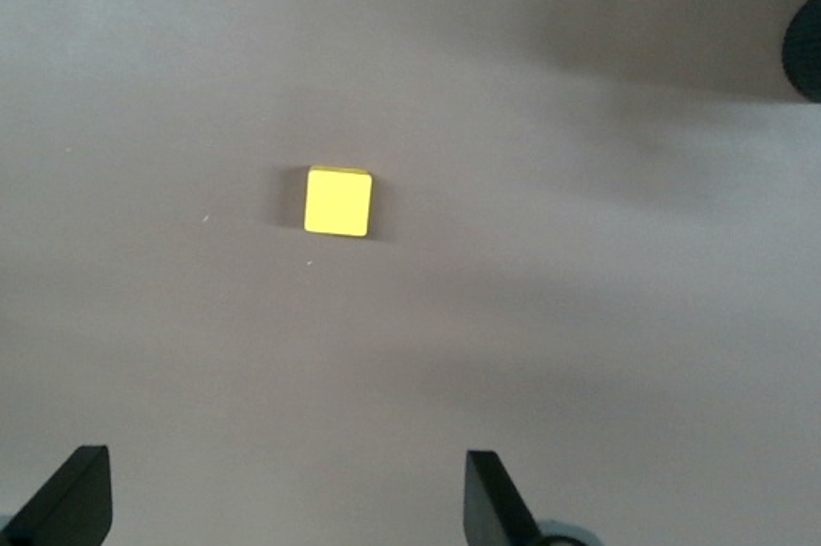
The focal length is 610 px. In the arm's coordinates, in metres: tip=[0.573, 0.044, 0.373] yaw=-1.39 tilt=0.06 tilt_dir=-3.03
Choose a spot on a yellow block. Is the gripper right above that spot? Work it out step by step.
Yellow block: at (337, 200)
Spot straight below the gripper: (318, 236)
Error right in the image ~ 0.017 m
Error up in the image ~ 0.038 m
Image right, in the arm's axes = (cos(yaw), sin(yaw)) = (cos(-1.39), sin(-1.39)) = (0.180, -0.984)
Image up, in the arm's axes = (-sin(yaw), cos(yaw)) = (0.984, 0.180)
Move = error right * image right + error up * image up = 0.017 * (0.180, -0.984) + 0.038 * (0.984, 0.180) = (0.040, -0.010) m
Target = tip + move = (0.573, 0.044) + (0.040, -0.010) = (0.613, 0.034) m
Distance to move = sqrt(0.040**2 + (-0.010)**2) = 0.041 m
Lined up (within 0.02 m)? 0.041 >= 0.02, so no
